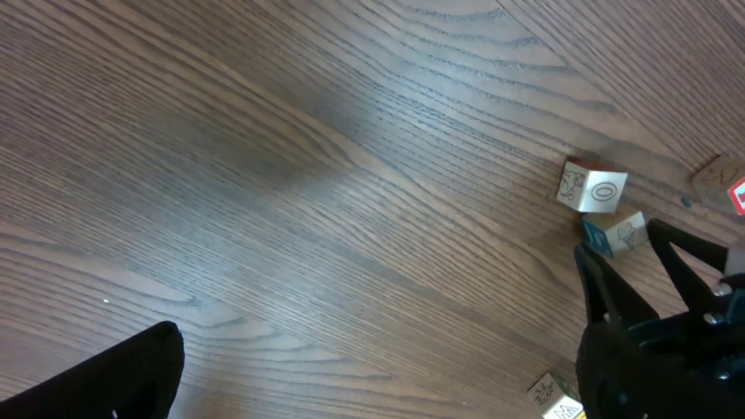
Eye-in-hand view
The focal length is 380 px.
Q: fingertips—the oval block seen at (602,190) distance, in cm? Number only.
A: 23.8
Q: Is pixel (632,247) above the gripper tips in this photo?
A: yes
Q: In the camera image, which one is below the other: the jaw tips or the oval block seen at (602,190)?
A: the jaw tips
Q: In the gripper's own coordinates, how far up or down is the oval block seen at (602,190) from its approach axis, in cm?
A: 3.1 down
